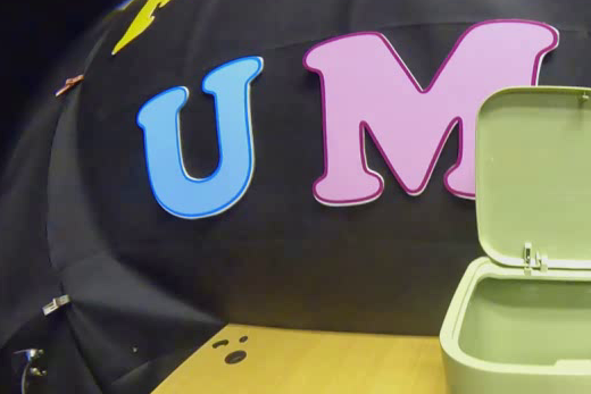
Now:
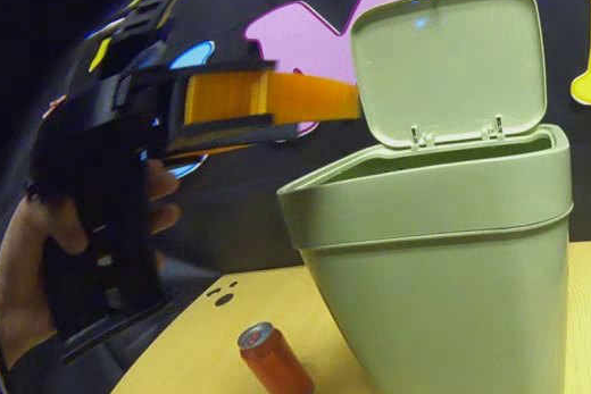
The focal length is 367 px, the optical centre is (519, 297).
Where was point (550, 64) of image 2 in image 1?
out of view
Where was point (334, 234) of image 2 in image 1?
out of view
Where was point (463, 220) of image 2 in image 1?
out of view
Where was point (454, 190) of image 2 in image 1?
out of view
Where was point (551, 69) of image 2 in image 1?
out of view
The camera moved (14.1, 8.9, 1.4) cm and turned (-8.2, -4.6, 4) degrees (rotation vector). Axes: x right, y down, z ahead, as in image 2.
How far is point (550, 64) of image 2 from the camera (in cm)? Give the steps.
In image 1: out of view, so can't triangulate
Estimated depth ≈ 41.2 cm
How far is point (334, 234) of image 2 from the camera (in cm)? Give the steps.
In image 1: out of view, so can't triangulate
Estimated depth ≈ 20.6 cm
